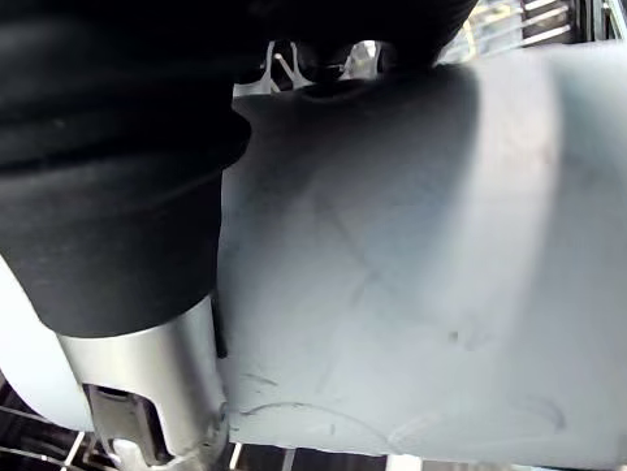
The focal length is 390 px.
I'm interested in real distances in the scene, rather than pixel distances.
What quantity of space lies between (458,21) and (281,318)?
0.063 m

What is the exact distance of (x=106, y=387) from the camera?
6.3 centimetres

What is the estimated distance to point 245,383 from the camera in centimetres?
7.8

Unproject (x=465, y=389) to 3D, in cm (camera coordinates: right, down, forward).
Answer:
(2.7, 2.8, 7.5)

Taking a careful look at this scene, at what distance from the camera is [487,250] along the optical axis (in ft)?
0.246

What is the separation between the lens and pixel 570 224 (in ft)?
0.245

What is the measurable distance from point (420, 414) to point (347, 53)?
2.82 inches

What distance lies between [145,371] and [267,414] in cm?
2.9

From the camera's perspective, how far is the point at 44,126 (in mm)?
44

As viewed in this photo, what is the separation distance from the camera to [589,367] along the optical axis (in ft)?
0.242

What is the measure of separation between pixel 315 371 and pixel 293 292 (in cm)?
1.6

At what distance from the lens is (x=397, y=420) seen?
78 millimetres

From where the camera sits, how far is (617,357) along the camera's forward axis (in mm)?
73

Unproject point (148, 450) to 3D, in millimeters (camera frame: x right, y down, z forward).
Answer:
(-30, 39, 68)

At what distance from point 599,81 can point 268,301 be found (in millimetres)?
74

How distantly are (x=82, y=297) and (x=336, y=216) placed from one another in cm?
4.6

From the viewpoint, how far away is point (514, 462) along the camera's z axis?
0.274ft

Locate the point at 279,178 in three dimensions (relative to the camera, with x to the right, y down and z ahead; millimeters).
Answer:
(-7, -11, 77)
